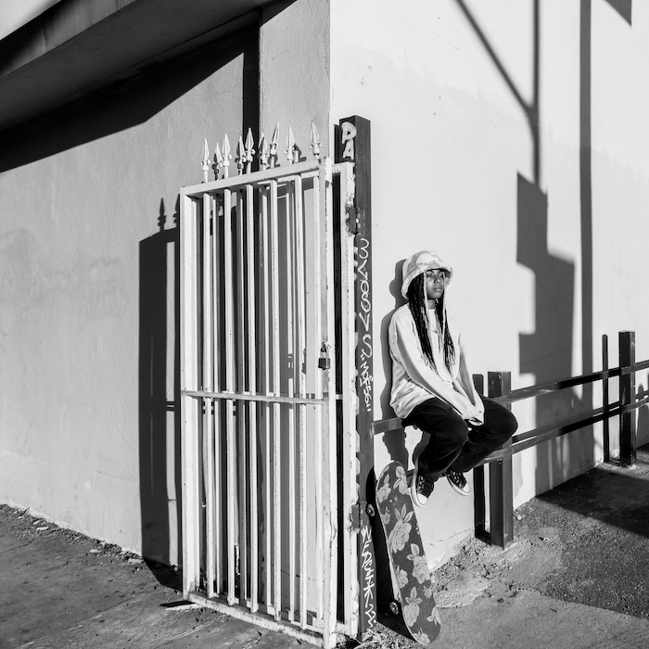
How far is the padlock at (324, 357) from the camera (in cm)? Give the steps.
Endpoints: (323, 341), (324, 370)
True span ≈ 13.9 cm
Apparent span = √((324 - 323)² + (370 - 341)²) = 29 px
Focal length ≈ 700 px
Distance = focal length · true span / apparent span = 700 · 13.9 / 29 = 335.5 cm
